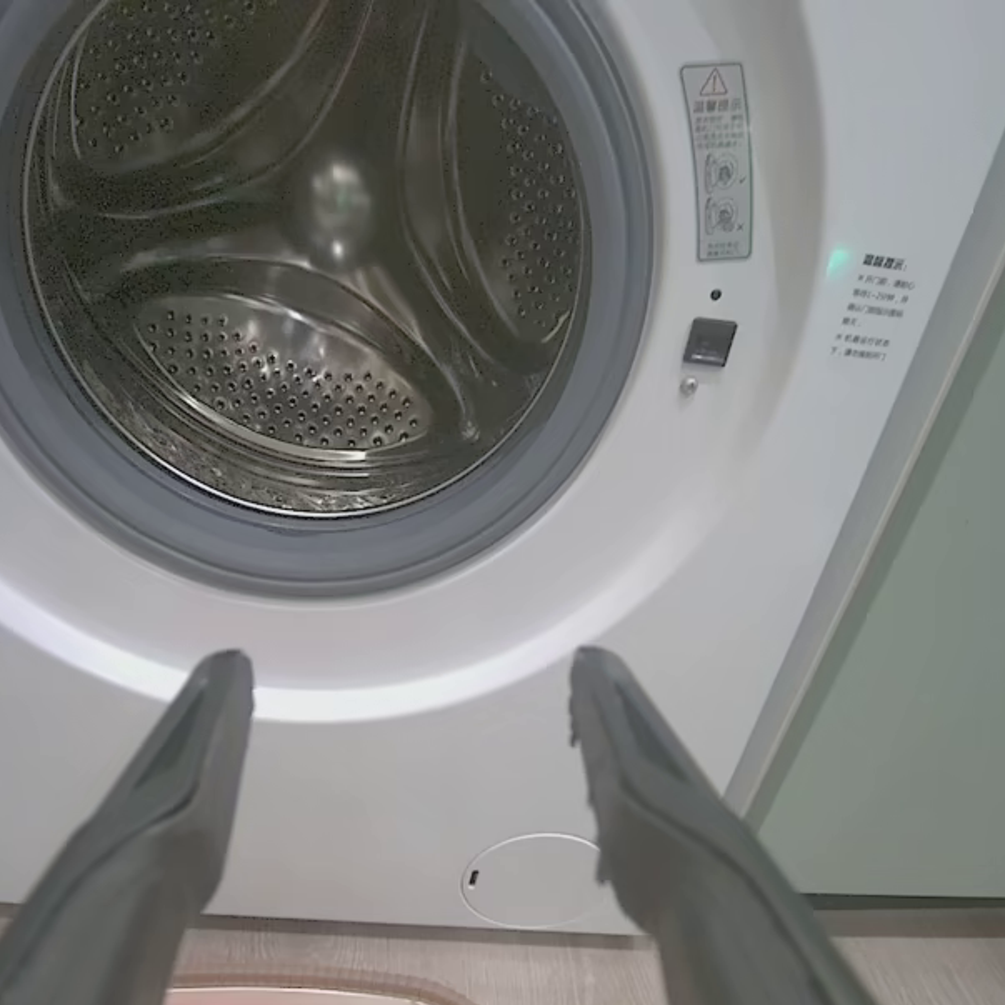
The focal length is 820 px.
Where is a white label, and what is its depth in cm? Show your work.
Position in the image: (717, 102)
Edge pixels: (711, 64), (731, 258)
Apparent size = √((731 − 711)² + (258 − 64)²) = 195 px
Actual size ≈ 8.0 cm
Distance from the camera = focal length × actual size / apparent size = 820 × 8.0 / 195 = 33.6 cm
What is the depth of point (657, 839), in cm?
7.6
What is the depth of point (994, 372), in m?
0.401
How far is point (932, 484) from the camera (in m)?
0.434
